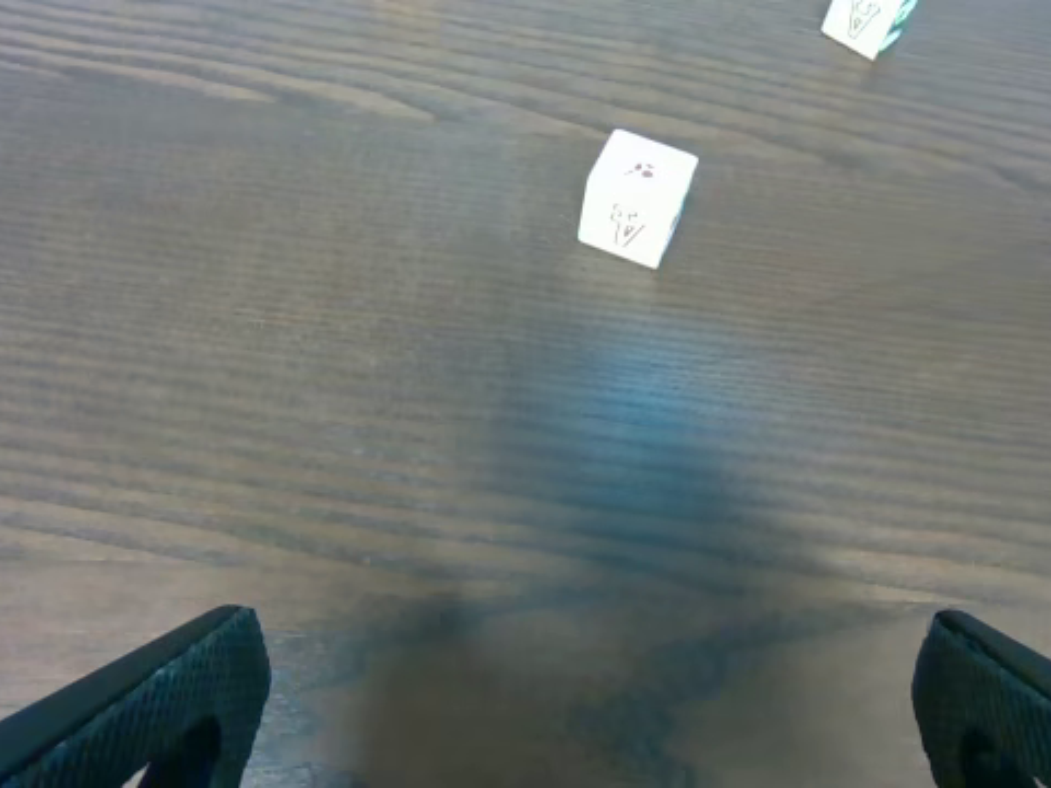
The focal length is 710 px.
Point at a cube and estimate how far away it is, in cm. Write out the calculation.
Position in the image: (640, 176)
Edges: (614, 252), (653, 143)
Apparent size = √((653 - 614)² + (252 - 143)²) = 116 px
True size ≈ 3.8 cm
Depth = focal length · true size / apparent size = 710 · 3.8 / 116 = 23.3 cm
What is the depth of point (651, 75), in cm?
30.9
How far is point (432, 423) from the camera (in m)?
0.21
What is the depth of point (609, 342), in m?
0.23
